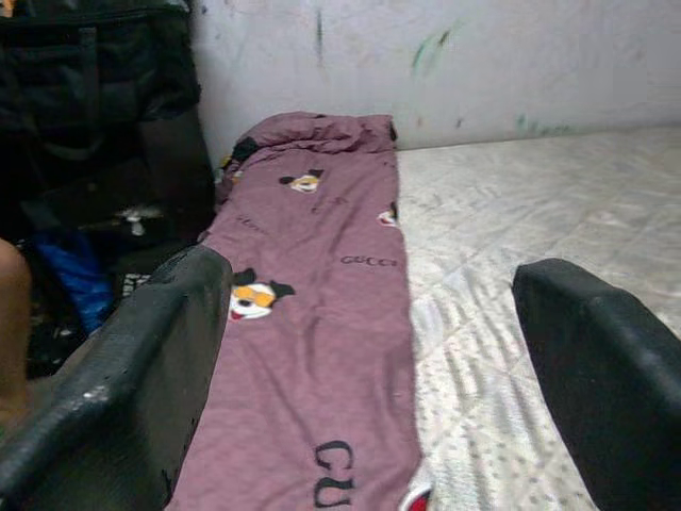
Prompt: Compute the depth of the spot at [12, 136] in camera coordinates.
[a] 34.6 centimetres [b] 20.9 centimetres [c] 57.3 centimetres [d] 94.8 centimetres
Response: [d]

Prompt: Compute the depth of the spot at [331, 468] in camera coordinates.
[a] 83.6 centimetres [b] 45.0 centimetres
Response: [b]

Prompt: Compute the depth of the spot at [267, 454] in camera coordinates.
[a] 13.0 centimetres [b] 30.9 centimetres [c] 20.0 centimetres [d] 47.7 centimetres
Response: [d]

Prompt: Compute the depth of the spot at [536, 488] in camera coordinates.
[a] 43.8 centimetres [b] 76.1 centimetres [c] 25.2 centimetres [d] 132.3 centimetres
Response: [a]

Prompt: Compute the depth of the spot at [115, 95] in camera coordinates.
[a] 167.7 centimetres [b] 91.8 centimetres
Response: [b]

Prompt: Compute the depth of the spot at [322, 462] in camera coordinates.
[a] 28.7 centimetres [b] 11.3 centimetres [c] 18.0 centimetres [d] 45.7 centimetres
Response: [d]

